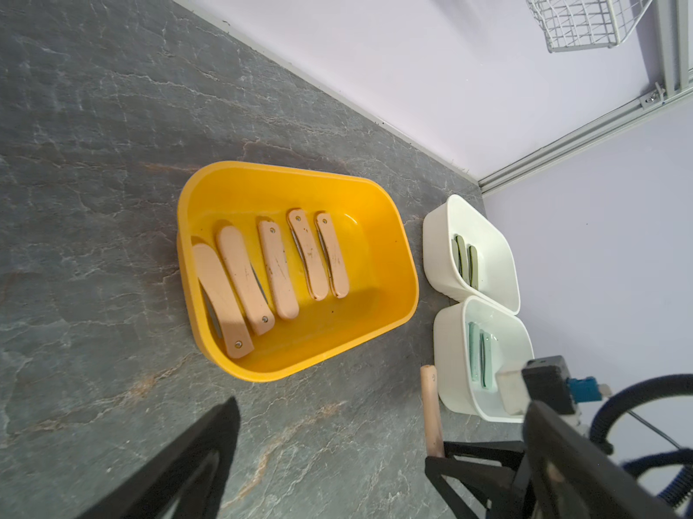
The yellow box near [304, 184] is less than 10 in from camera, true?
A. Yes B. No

B. No

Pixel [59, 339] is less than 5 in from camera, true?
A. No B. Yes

A. No

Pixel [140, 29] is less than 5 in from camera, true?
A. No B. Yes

A. No

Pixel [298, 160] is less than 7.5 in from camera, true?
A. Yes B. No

B. No

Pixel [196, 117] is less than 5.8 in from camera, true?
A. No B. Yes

A. No

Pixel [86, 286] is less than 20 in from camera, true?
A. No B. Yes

B. Yes

